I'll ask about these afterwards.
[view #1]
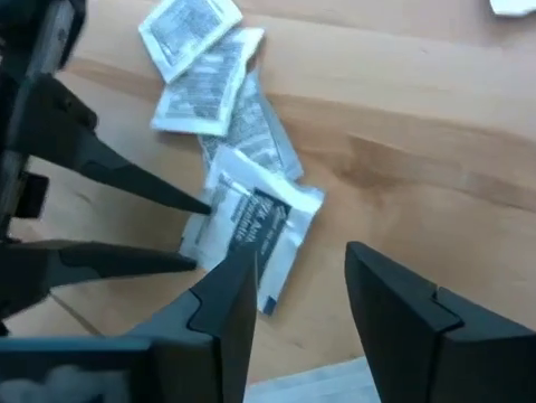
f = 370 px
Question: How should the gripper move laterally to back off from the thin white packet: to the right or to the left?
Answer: right

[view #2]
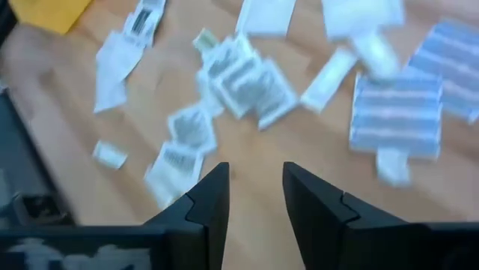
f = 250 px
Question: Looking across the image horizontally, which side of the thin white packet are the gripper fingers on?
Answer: left

